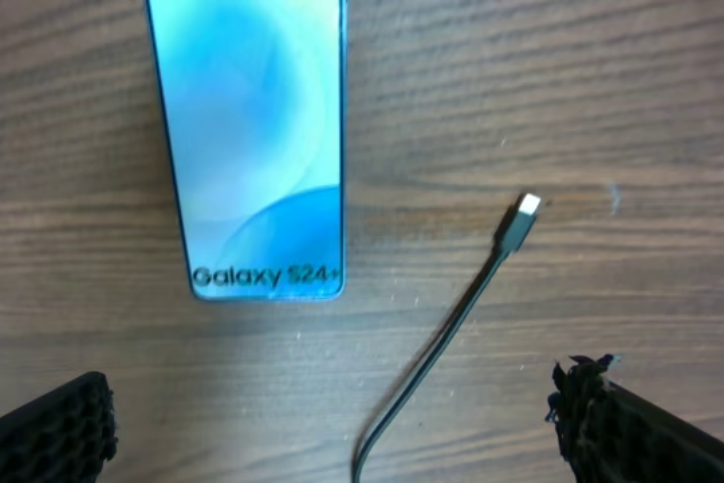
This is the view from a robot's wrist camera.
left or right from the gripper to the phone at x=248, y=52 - left
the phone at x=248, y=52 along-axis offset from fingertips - 11.4 centimeters
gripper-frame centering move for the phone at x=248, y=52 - 2.8 centimeters left, 6.4 centimeters up
